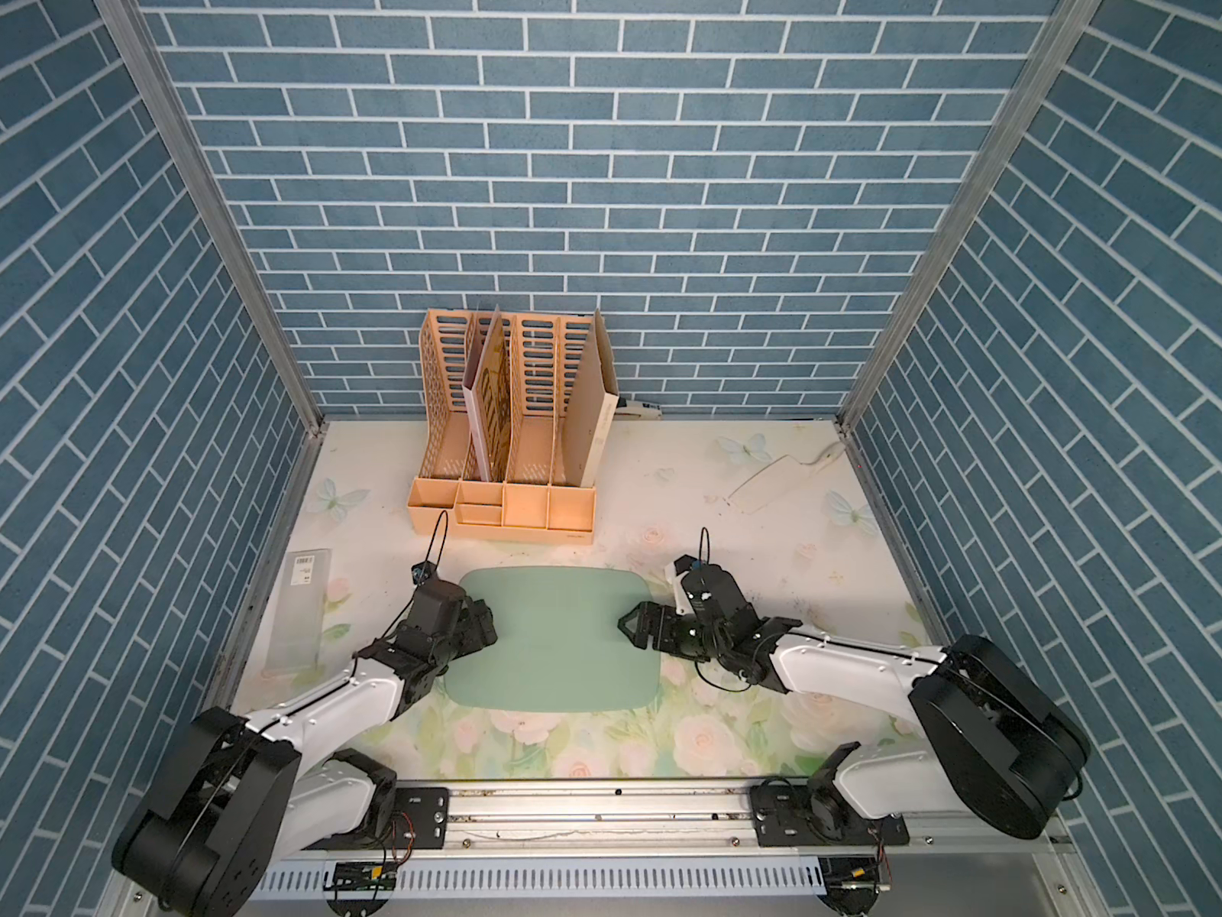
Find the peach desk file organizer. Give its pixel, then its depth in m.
(511, 430), 1.061 m
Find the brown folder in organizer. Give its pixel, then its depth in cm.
(489, 426), 95.6 cm
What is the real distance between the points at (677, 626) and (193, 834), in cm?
58.4
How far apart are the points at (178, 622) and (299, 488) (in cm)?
37.2
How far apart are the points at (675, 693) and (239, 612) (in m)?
0.759
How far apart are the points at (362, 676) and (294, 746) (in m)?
0.132
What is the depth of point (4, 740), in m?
0.569
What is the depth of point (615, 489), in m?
1.087
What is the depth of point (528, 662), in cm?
89.6
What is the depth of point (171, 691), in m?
0.819
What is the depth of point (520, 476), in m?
1.132
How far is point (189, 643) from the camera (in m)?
0.863
